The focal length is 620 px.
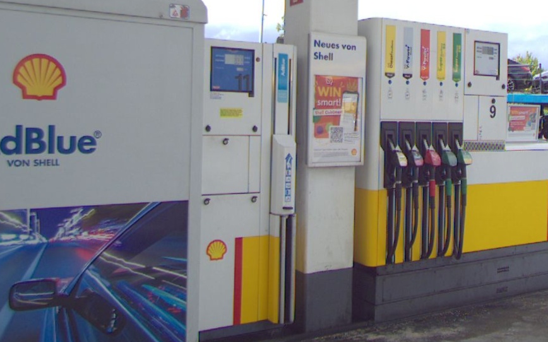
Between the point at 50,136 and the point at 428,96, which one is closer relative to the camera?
the point at 50,136

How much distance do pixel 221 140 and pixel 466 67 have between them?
2.11 metres

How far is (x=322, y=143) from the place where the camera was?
422 centimetres

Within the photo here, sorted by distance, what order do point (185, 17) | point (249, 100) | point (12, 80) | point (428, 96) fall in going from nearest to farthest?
point (12, 80), point (185, 17), point (249, 100), point (428, 96)

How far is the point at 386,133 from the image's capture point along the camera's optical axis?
4342 millimetres

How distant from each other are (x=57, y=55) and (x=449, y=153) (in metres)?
2.86

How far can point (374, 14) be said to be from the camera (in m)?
4.30

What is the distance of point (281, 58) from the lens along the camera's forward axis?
4058 mm

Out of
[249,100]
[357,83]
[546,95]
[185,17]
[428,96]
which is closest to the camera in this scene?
[185,17]

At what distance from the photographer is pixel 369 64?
14.1 ft

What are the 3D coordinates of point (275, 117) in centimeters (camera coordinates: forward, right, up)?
(407, 2, 34)

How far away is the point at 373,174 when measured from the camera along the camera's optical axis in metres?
4.41

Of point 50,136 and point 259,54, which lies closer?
point 50,136

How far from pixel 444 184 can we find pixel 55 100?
2.86 meters

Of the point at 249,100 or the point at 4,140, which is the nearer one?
the point at 4,140

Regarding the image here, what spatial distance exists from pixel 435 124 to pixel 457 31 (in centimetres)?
73

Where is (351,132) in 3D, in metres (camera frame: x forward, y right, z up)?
(4.34, 0.56, 0.26)

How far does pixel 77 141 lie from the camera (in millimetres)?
3382

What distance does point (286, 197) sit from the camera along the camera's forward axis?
14.3 feet

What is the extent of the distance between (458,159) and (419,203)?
45 cm

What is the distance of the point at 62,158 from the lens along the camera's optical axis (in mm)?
3353

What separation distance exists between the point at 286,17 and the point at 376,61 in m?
0.70

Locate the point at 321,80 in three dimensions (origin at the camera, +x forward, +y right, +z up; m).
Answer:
(4.16, 0.32, 0.59)
